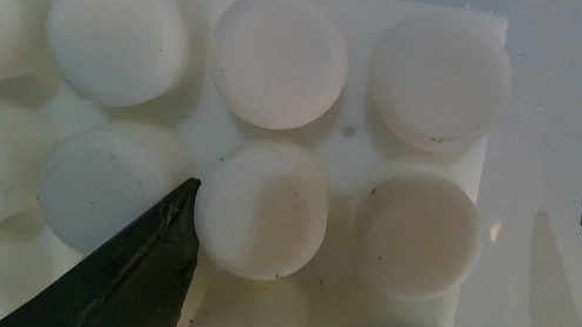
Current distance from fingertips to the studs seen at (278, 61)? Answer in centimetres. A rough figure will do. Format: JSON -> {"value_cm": 4}
